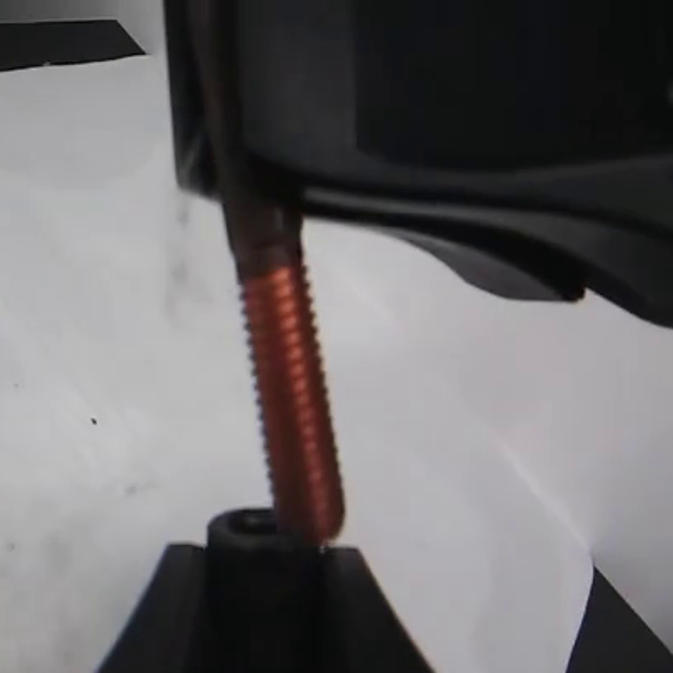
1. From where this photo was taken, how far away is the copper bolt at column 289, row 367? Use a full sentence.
The depth of the copper bolt at column 289, row 367 is 98mm.
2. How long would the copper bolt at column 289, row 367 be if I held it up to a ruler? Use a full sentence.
At its longest, the copper bolt at column 289, row 367 measures roughly 35mm.
